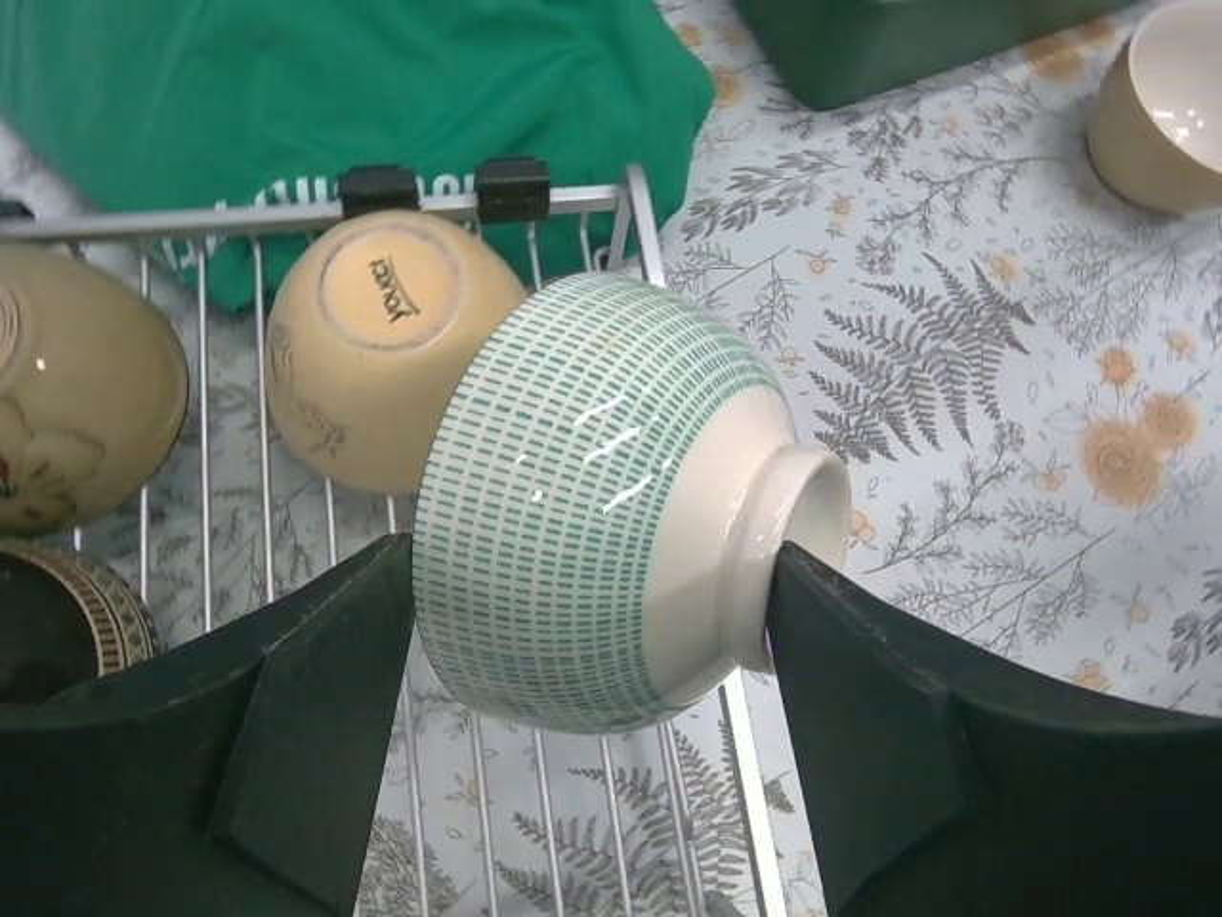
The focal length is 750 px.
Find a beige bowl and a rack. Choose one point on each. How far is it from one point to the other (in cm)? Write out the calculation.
Beige bowl: pixel (384, 314), depth ~ 25.0 cm
Rack: pixel (625, 199), depth ~ 30.0 cm
Difference across the image ~ 10.0 cm
Depth difference = 30.0 - 25.0 = 5.0 cm
Total distance = sqrt(difference across the image**2 + depth difference**2) = sqrt(10.0**2 + 5.0**2) = 11.2 cm
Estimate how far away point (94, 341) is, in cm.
26.0
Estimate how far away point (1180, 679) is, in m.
0.358
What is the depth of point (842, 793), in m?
0.103
